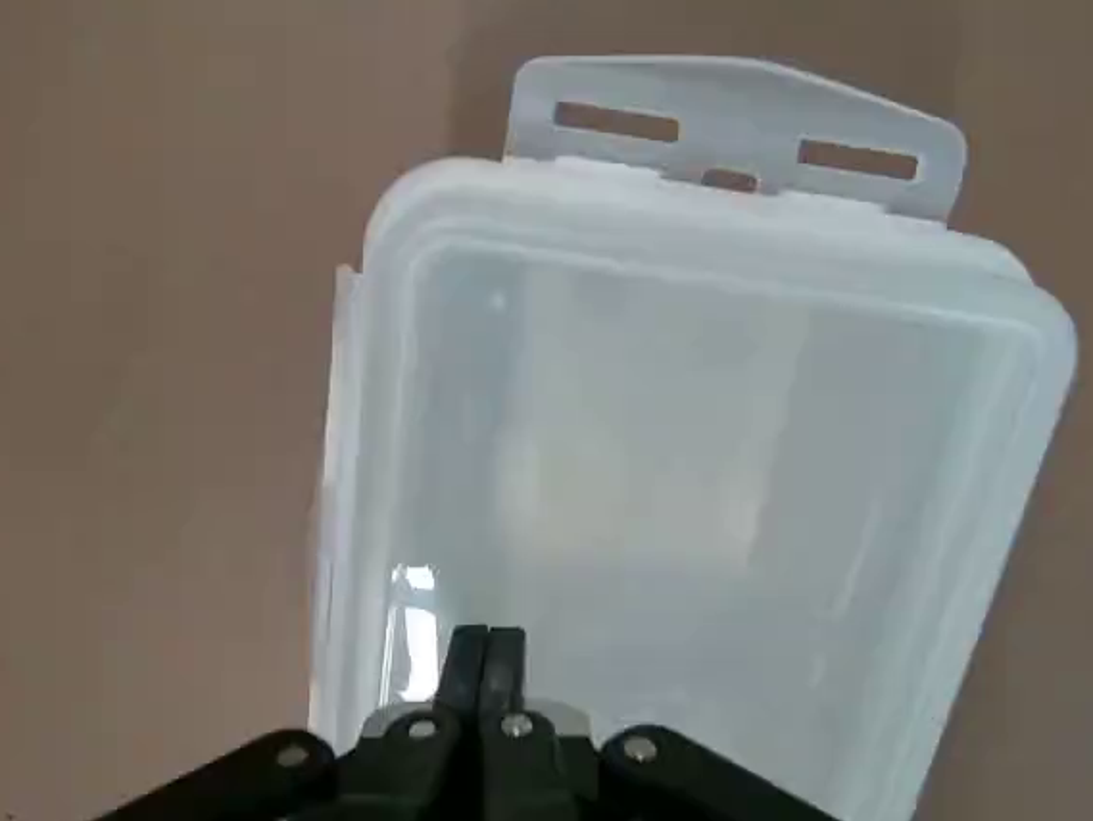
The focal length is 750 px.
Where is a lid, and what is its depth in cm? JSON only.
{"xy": [679, 427], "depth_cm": 23.4}
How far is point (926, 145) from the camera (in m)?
0.161
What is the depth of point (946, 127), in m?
0.160
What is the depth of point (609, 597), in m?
0.248
